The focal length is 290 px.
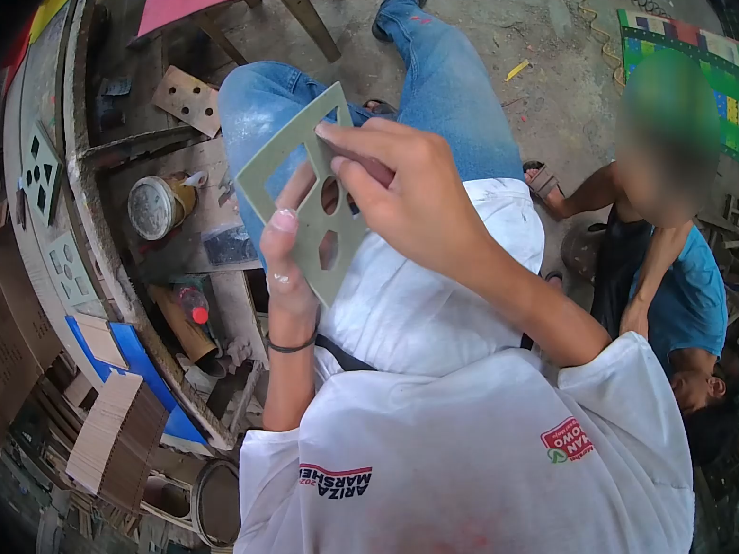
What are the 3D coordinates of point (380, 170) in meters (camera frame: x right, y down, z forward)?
(0.006, -0.066, 0.171)

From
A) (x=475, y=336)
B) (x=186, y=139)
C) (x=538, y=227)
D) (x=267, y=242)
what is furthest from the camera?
(x=186, y=139)

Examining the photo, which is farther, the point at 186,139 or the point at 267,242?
the point at 186,139

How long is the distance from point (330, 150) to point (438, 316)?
17.8 cm

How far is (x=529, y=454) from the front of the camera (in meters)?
0.162

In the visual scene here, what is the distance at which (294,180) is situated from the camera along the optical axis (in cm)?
20.1

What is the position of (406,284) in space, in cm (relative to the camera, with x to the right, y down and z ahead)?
(3.6, 0.8, 28.5)

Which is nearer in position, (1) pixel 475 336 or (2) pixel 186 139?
(1) pixel 475 336

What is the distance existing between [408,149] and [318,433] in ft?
0.862

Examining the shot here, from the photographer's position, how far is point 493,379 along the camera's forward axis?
244 millimetres

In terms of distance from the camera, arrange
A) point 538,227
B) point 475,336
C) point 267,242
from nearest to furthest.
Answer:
1. point 267,242
2. point 475,336
3. point 538,227

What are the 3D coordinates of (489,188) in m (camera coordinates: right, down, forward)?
(0.131, -0.099, 0.293)

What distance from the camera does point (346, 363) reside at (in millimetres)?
303

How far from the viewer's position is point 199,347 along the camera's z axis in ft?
2.042

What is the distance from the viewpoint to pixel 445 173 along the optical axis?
150mm

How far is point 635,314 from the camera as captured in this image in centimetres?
42.4

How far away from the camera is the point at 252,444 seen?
0.949ft

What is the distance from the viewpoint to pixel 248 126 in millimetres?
289

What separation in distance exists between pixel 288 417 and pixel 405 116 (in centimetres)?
39.0

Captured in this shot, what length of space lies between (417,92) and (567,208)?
0.703 meters

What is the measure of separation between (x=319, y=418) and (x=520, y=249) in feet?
0.935

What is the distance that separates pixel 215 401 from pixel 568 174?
1.461 meters
